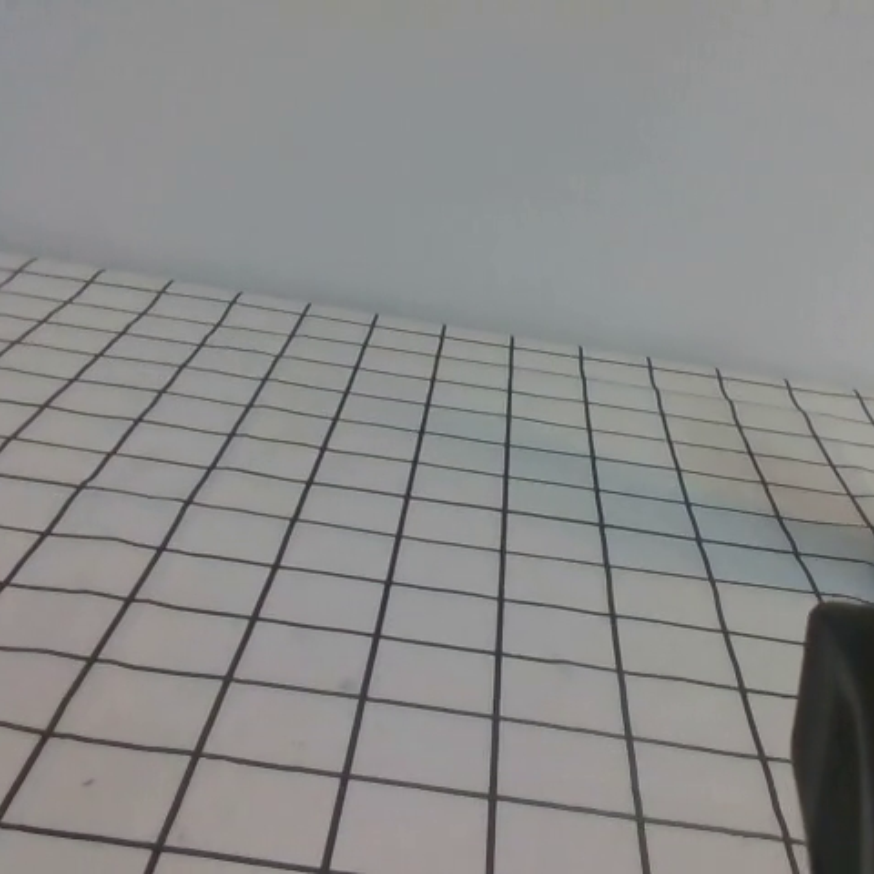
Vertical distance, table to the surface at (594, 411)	0.0 cm.
